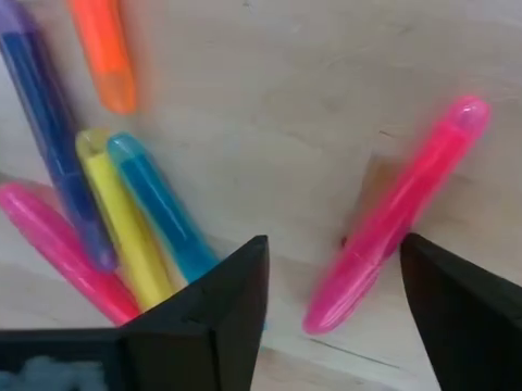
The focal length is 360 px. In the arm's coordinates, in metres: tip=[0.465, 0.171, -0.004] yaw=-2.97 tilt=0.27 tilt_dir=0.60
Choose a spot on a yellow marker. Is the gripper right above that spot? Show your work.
Yellow marker: at (127, 224)
Going straight down, the gripper lands at: (341, 253)
Offset right in the picture ≈ -0.071 m
Offset up in the picture ≈ 0.003 m
Picture right, in the arm's axes = (cos(yaw), sin(yaw)) = (cos(-2.97), sin(-2.97)) = (-0.985, -0.171)
Picture up, in the arm's axes = (-sin(yaw), cos(yaw)) = (0.171, -0.985)
Move = offset right · picture right + offset up · picture up = -0.071 · (-0.985, -0.171) + 0.003 · (0.171, -0.985) = (0.070, 0.009) m
New position = tip + move = (0.465, 0.171) + (0.070, 0.009) = (0.535, 0.180) m
Length of the move = √(0.070² + 0.009²) = 0.071 m
Lined up (within 0.02 m)? 0.071 ≥ 0.02, so no
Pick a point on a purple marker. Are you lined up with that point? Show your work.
Purple marker: at (16, 28)
Going straight down, the gripper lands at: (341, 253)
Offset right in the picture ≈ -0.092 m
Offset up in the picture ≈ 0.063 m
Picture right, in the arm's axes = (cos(yaw), sin(yaw)) = (cos(-2.97), sin(-2.97)) = (-0.985, -0.171)
Picture up, in the arm's axes = (-sin(yaw), cos(yaw)) = (0.171, -0.985)
Move = offset right · picture right + offset up · picture up = -0.092 · (-0.985, -0.171) + 0.063 · (0.171, -0.985) = (0.101, -0.046) m
New position = tip + move = (0.465, 0.171) + (0.101, -0.046) = (0.566, 0.125) m
Length of the move = √(0.101² + (-0.046)²) = 0.111 m
Lined up (within 0.02 m)? 0.111 ≥ 0.02, so no
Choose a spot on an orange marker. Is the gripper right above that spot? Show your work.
Orange marker: at (115, 74)
Going straight down, the gripper lands at: (341, 253)
Offset right in the picture ≈ -0.063 m
Offset up in the picture ≈ 0.051 m
Picture right, in the arm's axes = (cos(yaw), sin(yaw)) = (cos(-2.97), sin(-2.97)) = (-0.985, -0.171)
Picture up, in the arm's axes = (-sin(yaw), cos(yaw)) = (0.171, -0.985)
Move = offset right · picture right + offset up · picture up = -0.063 · (-0.985, -0.171) + 0.051 · (0.171, -0.985) = (0.071, -0.039) m
New position = tip + move = (0.465, 0.171) + (0.071, -0.039) = (0.536, 0.132) m
Length of the move = √(0.071² + (-0.039)²) = 0.081 m
Lined up (within 0.02 m)? 0.081 ≥ 0.02, so no
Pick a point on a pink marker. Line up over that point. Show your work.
Pink marker: at (373, 242)
Going straight down, the gripper lands at: (341, 253)
Offset right in the picture ≈ 0.009 m
Offset up in the picture ≈ 0.008 m
Picture right, in the arm's axes = (cos(yaw), sin(yaw)) = (cos(-2.97), sin(-2.97)) = (-0.985, -0.171)
Picture up, in the arm's axes = (-sin(yaw), cos(yaw)) = (0.171, -0.985)
Move = offset right · picture right + offset up · picture up = 0.009 · (-0.985, -0.171) + 0.008 · (0.171, -0.985) = (-0.007, -0.009) m
New position = tip + move = (0.465, 0.171) + (-0.007, -0.009) = (0.458, 0.162) m
Length of the move = √((-0.007)² + (-0.009)²) = 0.011 m
Lined up to begin with (within 0.02 m)? 0.011 < 0.02, so yes
